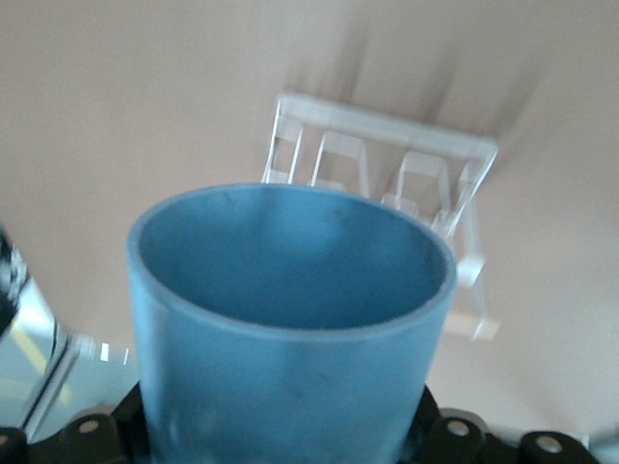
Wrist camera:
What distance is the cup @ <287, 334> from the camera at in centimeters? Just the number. 8.7
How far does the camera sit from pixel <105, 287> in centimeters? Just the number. 79.2
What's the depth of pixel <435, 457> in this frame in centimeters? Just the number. 9.7
